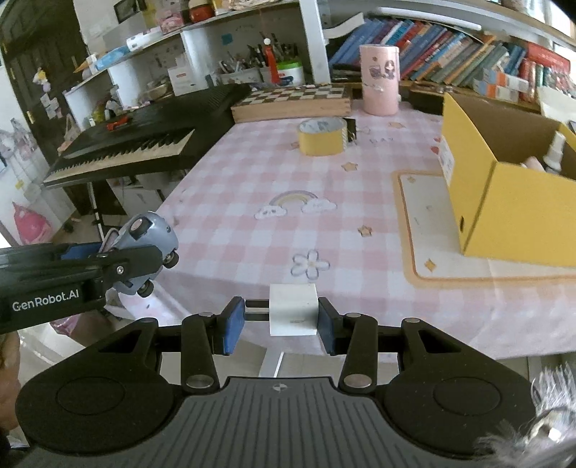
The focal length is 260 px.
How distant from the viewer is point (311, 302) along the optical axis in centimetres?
12.9

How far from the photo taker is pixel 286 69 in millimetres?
683

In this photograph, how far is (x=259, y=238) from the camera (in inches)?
12.69

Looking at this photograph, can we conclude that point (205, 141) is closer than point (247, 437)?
No

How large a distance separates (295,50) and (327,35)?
0.25 m

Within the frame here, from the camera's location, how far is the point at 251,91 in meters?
0.69

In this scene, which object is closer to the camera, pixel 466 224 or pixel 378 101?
pixel 466 224

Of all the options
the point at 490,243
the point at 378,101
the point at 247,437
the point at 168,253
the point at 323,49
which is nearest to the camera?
the point at 247,437

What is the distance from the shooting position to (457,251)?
249 mm

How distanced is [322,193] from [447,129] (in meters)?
0.21

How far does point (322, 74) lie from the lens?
2.013 feet

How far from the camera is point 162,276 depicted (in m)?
0.33

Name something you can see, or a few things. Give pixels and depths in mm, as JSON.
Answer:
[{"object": "yellow tape roll", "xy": [322, 136], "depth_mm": 411}]

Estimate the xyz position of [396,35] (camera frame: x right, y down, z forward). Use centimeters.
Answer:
(32.7, -56.0, 52.9)

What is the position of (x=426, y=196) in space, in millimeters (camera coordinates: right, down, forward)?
(199, -57, 318)

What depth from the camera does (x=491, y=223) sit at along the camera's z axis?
7.88 inches

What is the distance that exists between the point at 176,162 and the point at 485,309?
61.3 centimetres

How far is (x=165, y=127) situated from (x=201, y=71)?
0.29 meters
